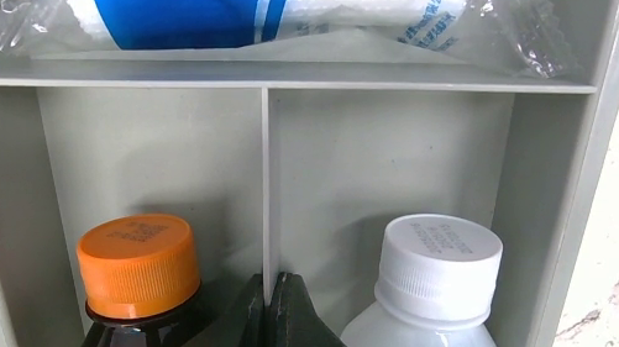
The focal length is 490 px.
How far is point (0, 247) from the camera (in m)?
0.153
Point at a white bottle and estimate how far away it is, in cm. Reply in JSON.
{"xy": [429, 314], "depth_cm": 14.0}
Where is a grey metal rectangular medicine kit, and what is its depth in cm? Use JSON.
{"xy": [288, 162], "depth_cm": 17.8}
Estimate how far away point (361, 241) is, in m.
0.192
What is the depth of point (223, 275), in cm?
19.4
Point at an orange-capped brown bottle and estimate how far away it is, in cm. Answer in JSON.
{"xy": [137, 261], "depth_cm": 14.4}
